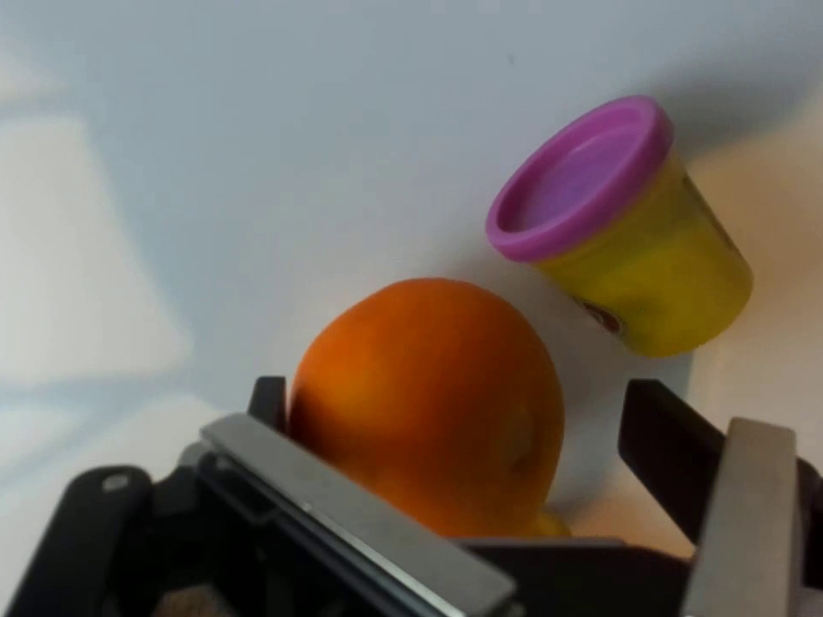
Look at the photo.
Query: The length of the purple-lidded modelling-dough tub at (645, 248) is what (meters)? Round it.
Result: About 0.07 meters, I think.
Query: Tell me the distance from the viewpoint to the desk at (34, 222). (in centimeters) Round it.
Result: The desk at (34, 222) sits about 21 centimeters away.
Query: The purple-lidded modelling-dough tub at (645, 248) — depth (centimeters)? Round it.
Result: I'd estimate 15 centimeters.
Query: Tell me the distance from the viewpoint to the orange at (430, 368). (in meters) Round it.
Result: I'd estimate 0.15 meters.
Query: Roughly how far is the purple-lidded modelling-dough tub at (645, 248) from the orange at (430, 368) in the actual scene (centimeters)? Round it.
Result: My estimate is 6 centimeters.
